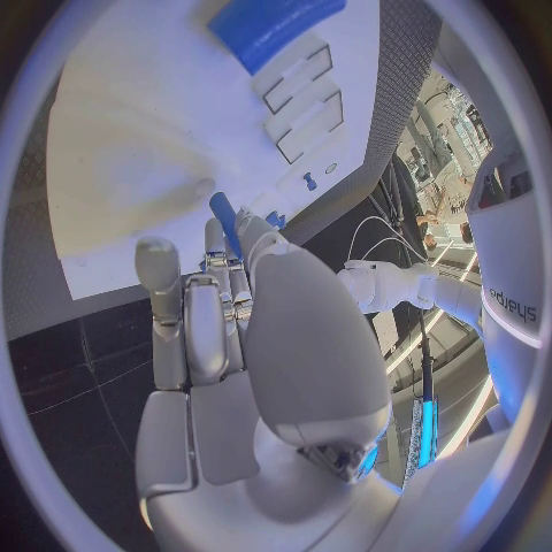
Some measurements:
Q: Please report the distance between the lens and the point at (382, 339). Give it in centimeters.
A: About 98.8cm.
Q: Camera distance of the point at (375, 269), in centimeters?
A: About 31.9cm.
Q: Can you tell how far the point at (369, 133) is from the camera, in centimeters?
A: About 18.2cm.
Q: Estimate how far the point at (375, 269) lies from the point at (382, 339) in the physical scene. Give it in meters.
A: About 0.997m.
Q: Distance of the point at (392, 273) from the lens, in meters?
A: About 0.328m.
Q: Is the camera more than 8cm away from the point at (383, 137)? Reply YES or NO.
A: YES.
